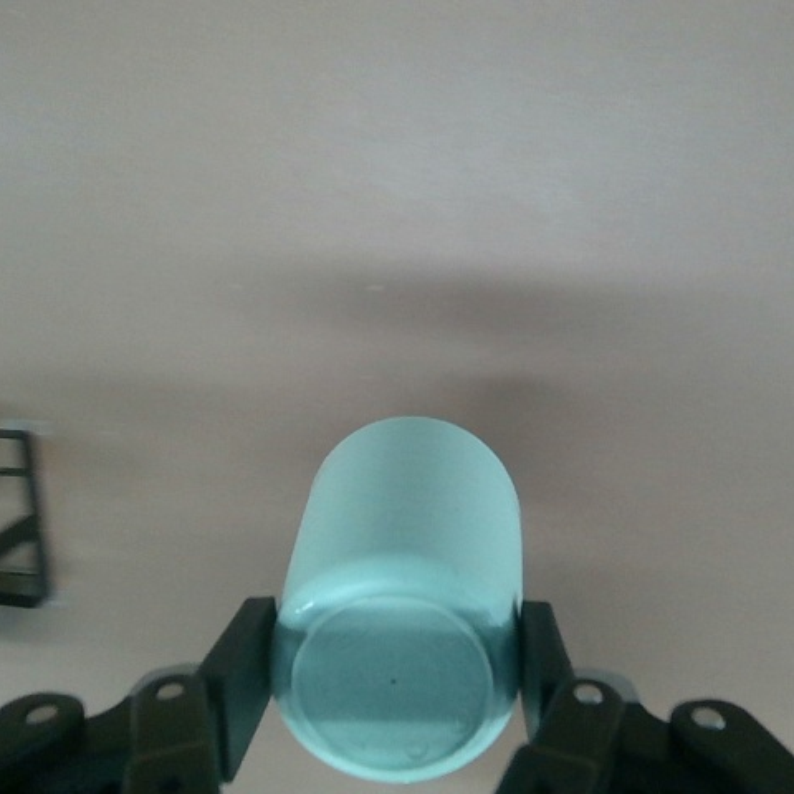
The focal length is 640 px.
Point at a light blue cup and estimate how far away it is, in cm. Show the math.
Location: (394, 657)
Edges: (283, 594), (521, 604)
Size in pixels = √((521 - 283)² + (604 - 594)²) = 238 px
Actual size ≈ 5.4 cm
Depth = focal length · actual size / size in pixels = 640 · 5.4 / 238 = 14.5 cm
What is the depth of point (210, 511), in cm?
44.2
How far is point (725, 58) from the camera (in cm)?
35.2
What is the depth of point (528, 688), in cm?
13.1
